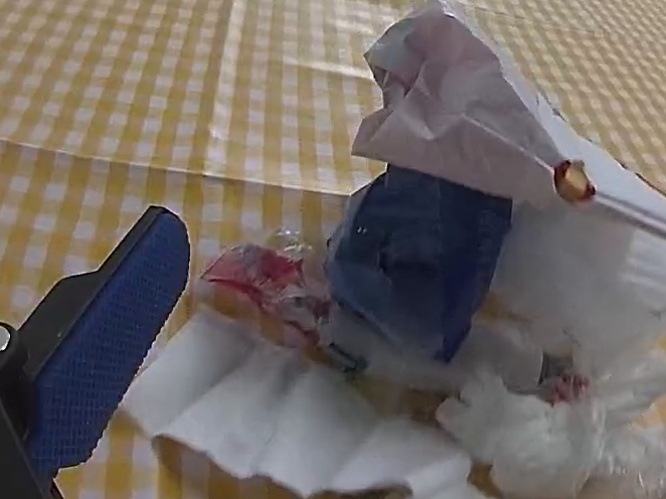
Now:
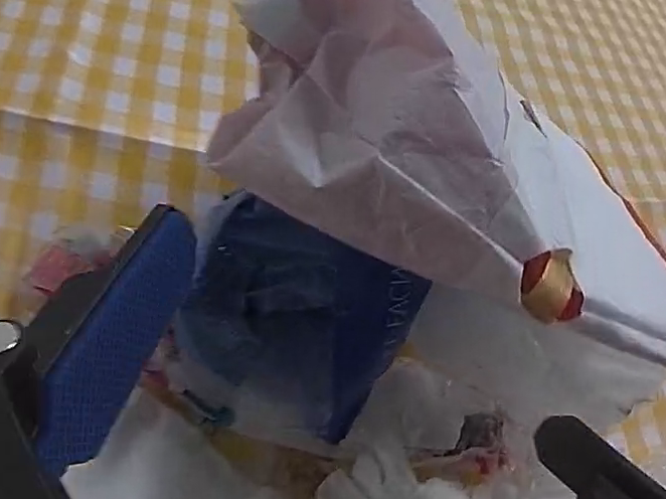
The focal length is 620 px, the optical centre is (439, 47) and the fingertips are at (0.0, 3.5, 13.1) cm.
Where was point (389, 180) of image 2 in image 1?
[471, 129]
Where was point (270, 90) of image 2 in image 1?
[390, 103]
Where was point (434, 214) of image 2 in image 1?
[498, 145]
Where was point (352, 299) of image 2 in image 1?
[453, 244]
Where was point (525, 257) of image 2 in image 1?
[554, 164]
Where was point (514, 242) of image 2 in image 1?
[547, 157]
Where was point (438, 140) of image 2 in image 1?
[496, 104]
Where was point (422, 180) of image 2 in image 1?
[490, 126]
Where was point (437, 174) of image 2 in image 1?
[497, 123]
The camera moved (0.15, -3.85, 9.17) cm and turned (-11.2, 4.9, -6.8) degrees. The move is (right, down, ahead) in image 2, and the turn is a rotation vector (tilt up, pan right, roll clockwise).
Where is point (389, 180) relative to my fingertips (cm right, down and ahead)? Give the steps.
Same point in image 1: (471, 129)
Lens distortion: small
Corrected for the turn = (471, 129) rotated by (11.2, -4.9, 6.8) degrees = (415, 8)
Parallax in y = 8 − 180 = -172 px
Pixels from centre = 8 − 47 = -39 px
Depth = (focal length × move down − pixels from centre × move ahead) ÷ parallax = (620 × (-3.85) − (-39) × 9.17) ÷ (-172) = (-2387 − (-357.63)) ÷ (-172) = -2029.37 ÷ (-172) = 11.8 cm
Right of the camera = (x − centre x) × depth ÷ focal length = (389 − 439) × 11.8 ÷ 620 = -1.0 cm
Down from the camera = (y − centre y) × depth ÷ focal length = (180 − 47) × 11.8 ÷ 620 = 2.5 cm
Offset = (right, down, depth) − fingertips = (-1.0, 2.5, 11.8) − (0.0, 3.5, 13.1) = (-1.0, -1.0, -1.3) cm
Would the fingertips close on that exact spot? maybe
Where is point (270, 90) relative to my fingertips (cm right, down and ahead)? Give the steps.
Same point in image 1: (390, 103)
Lens distortion: small
Corrected for the turn = (390, 103) rotated by (11.2, -4.9, 6.8) degrees = (337, -28)
Parallax in y = -28 − 90 = -118 px
Pixels from centre = -28 − 47 = -75 px
Depth = (focal length × move down − pixels from centre × move ahead) ÷ parallax = (620 × (-3.85) − (-75) × 9.17) ÷ (-118) = (-2387 − (-687.75)) ÷ (-118) = -1699.25 ÷ (-118) = 14.4 cm
Right of the camera = (x − centre x) × depth ÷ focal length = (270 − 439) × 14.4 ÷ 620 = -3.9 cm
Down from the camera = (y − centre y) × depth ÷ focal length = (90 − 47) × 14.4 ÷ 620 = 1.0 cm
Offset = (right, down, depth) − fingertips = (-3.9, 1.0, 14.4) − (0.0, 3.5, 13.1) = (-3.9, -2.5, 1.3) cm
Would the fingertips close on that exact spot? no
